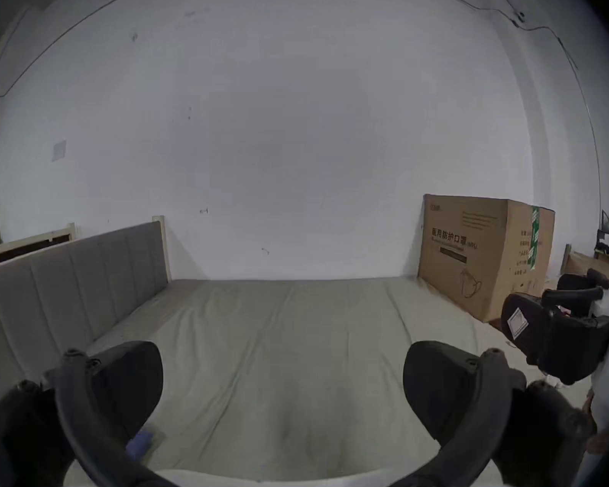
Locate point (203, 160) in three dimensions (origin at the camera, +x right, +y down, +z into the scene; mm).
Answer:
(-531, -445, 1015)

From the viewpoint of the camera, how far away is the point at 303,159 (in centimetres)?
105.4

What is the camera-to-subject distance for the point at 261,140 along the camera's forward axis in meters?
1.02

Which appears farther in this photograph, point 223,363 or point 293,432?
point 223,363

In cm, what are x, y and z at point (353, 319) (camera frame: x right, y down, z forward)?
(18.8, 28.1, 77.0)

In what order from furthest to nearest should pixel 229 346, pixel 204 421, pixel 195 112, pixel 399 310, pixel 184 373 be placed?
pixel 195 112 → pixel 399 310 → pixel 229 346 → pixel 184 373 → pixel 204 421

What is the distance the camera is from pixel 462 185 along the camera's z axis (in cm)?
111.7

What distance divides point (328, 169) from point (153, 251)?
100.0cm

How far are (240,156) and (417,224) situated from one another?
3.454 ft

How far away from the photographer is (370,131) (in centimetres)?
103.7

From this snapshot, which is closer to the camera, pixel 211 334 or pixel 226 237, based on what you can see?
pixel 211 334

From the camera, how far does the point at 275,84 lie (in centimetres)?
94.8

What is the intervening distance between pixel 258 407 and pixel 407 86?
1.57 meters

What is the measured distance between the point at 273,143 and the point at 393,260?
923 millimetres

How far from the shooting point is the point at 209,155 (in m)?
1.01

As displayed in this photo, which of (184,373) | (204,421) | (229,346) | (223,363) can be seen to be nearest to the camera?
(204,421)

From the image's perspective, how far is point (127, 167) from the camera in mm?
975

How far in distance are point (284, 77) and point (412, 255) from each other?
1.24m

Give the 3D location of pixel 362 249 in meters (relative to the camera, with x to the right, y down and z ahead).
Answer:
(0.322, 0.035, 1.177)

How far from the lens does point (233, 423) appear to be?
0.33m

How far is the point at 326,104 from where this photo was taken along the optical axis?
39.00 inches

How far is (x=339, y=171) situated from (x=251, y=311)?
0.80 m

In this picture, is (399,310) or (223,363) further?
(399,310)
